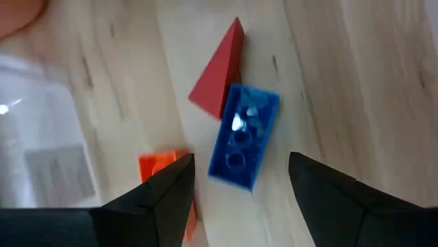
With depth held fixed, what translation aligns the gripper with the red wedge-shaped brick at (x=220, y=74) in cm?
1.0 cm left, 3.8 cm up
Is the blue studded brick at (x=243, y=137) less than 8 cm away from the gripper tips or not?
Yep
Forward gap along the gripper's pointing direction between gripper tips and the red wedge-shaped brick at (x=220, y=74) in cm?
4.5 cm
